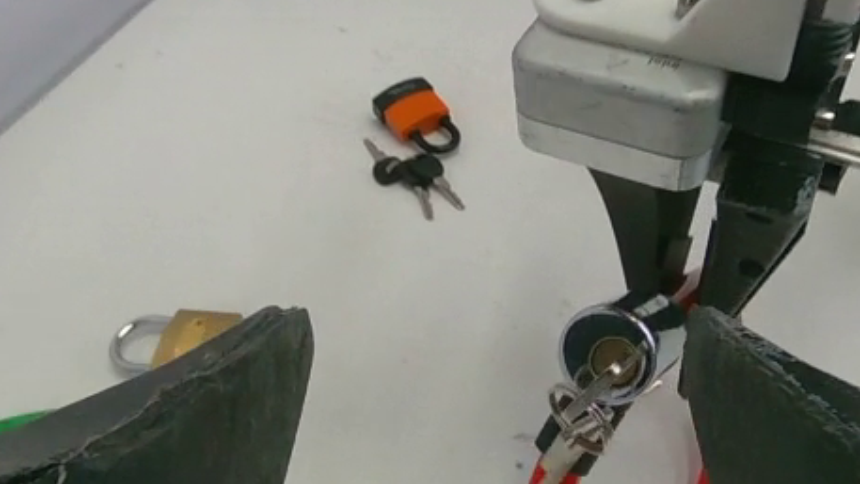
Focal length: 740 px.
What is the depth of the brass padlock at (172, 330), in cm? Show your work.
Real span ≈ 6.7 cm
Edge pixels: (112, 358), (218, 310)
Apparent span = √((218 − 112)² + (358 − 310)²) = 116 px
Distance = focal length × real span ÷ apparent span = 740 × 6.7 ÷ 116 = 42.7 cm
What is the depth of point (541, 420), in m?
0.395
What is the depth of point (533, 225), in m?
0.488
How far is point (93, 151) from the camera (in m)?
0.555
